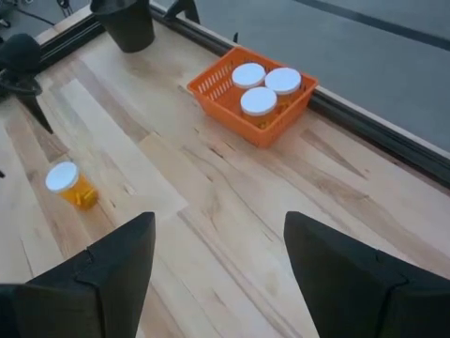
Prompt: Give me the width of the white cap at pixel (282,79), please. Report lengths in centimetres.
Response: About 4.4 centimeters.

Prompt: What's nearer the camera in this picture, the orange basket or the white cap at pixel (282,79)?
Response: The white cap.

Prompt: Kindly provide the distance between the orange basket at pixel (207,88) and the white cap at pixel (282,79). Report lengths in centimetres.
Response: About 12.2 centimeters.

